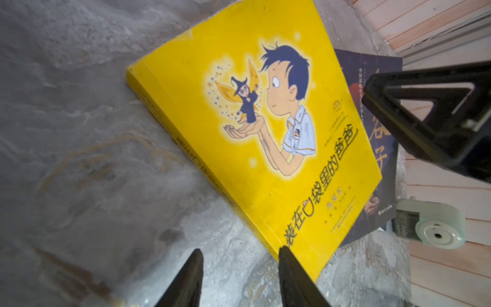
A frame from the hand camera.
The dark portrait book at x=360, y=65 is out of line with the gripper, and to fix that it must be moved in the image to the left.
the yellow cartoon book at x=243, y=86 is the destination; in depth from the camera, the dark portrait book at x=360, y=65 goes closer
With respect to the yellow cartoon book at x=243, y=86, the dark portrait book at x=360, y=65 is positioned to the right in the frame.
